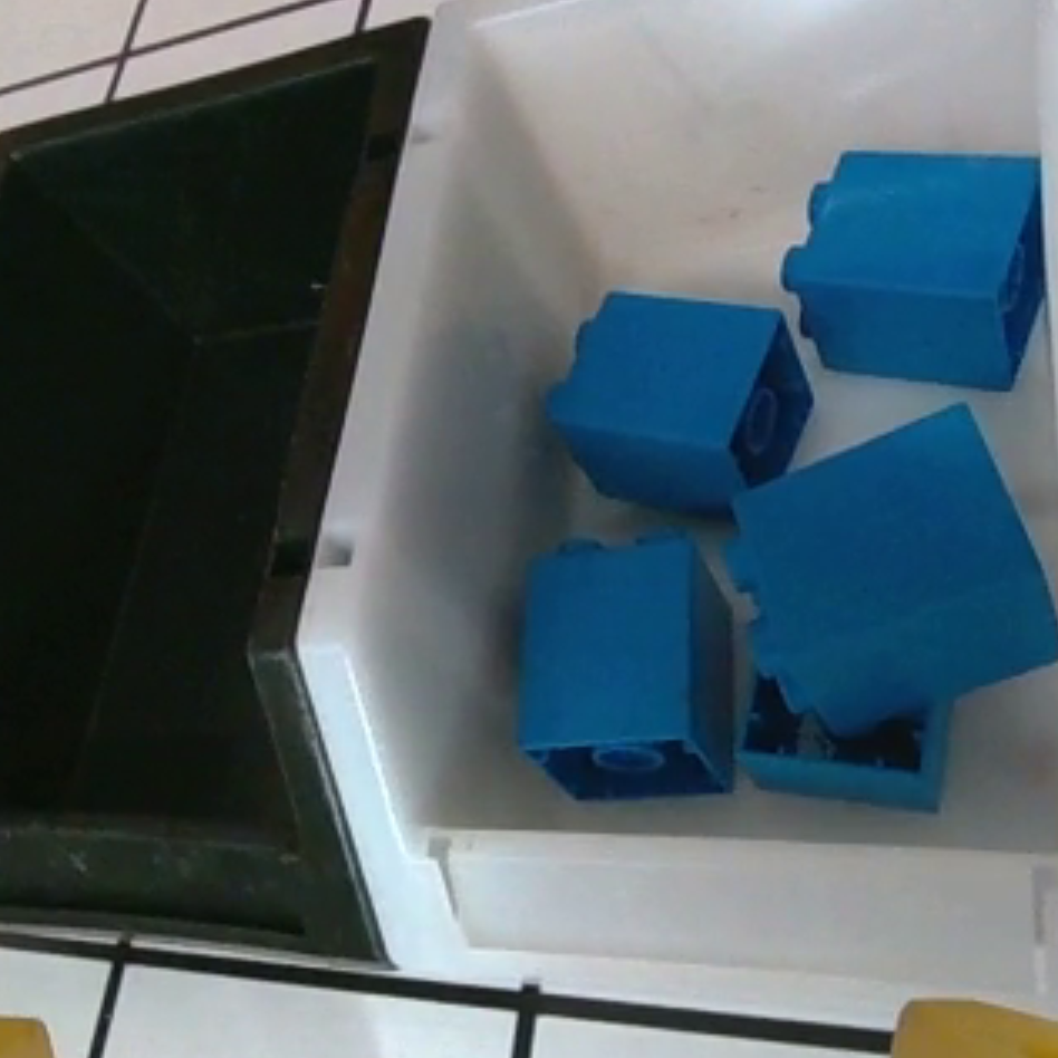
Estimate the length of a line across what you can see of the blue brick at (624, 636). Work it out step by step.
Actual size ≈ 4.7 cm
Edges: (624, 547), (624, 798)
Apparent size = 798 - 547 = 251 px
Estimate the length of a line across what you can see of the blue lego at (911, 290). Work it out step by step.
Actual size ≈ 4.2 cm
Edges: (909, 377), (915, 156)
Apparent size = sqrt((915 - 909)^2 + (377 - 156)^2) = 221 px
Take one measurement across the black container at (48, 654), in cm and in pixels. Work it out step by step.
Actual size ≈ 18.1 cm
Edges: (83, 926), (122, 100)
Apparent size = sqrt((122 - 83)^2 + (926 - 100)^2) = 827 px
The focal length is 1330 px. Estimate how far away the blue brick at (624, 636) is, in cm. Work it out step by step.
Distance from the camera = focal length * actual size / apparent size = 1330 * 4.7 / 251 = 24.9 cm
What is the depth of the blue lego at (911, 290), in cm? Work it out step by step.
Distance from the camera = focal length * actual size / apparent size = 1330 * 4.2 / 221 = 25.3 cm
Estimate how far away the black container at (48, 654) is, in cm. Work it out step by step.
Distance from the camera = focal length * actual size / apparent size = 1330 * 18.1 / 827 = 29.1 cm
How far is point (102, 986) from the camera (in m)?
0.295
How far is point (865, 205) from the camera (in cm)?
25.2
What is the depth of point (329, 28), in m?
0.412
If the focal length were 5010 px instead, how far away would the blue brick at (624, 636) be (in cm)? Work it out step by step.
Distance from the camera = focal length * actual size / apparent size = 5010 * 4.7 / 251 = 93.8 cm
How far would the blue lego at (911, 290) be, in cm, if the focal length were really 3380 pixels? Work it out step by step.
Distance from the camera = focal length * actual size / apparent size = 3380 * 4.2 / 221 = 64.2 cm
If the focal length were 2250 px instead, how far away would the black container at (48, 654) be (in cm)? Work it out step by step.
Distance from the camera = focal length * actual size / apparent size = 2250 * 18.1 / 827 = 49.2 cm
